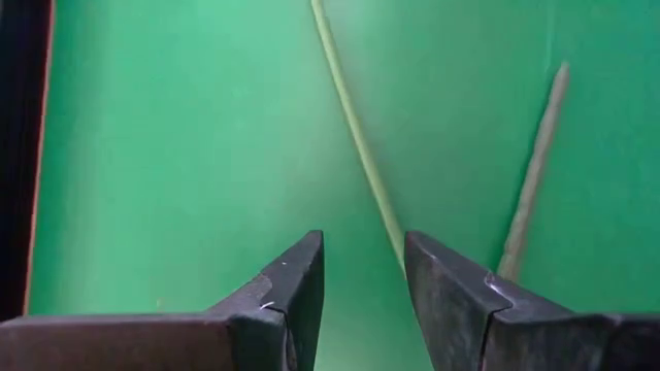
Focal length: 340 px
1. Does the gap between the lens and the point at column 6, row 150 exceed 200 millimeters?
No
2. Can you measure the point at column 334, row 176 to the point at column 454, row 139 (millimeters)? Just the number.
48
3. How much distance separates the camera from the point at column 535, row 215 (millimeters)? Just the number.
123
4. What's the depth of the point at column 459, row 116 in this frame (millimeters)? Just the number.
127
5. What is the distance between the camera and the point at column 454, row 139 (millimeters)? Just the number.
127
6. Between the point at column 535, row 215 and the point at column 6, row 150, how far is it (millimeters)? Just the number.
202
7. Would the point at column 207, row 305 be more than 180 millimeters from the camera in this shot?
No
